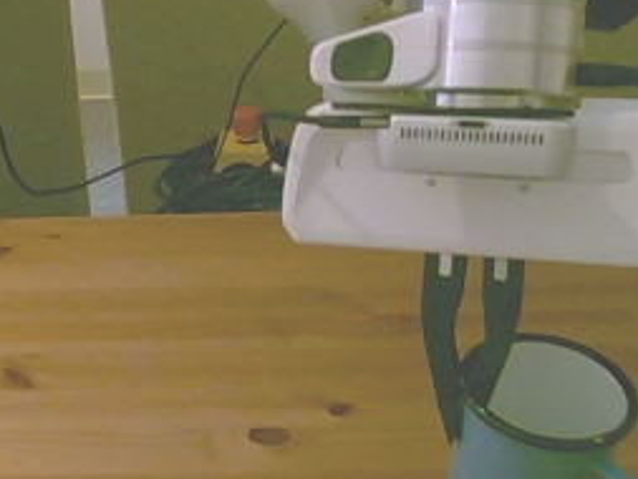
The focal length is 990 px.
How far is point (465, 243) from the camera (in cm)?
49.4
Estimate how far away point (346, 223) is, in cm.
51.2
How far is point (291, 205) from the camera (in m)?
0.519
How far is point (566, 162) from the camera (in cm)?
47.6
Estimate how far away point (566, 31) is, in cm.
46.0
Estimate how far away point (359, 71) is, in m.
0.487
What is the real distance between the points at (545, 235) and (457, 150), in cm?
6.0
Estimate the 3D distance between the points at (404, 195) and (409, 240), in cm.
2.3
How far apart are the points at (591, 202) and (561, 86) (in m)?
0.057
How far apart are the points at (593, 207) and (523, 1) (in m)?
0.103
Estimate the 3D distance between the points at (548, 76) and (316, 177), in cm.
12.3
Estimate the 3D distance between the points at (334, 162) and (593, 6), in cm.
18.0
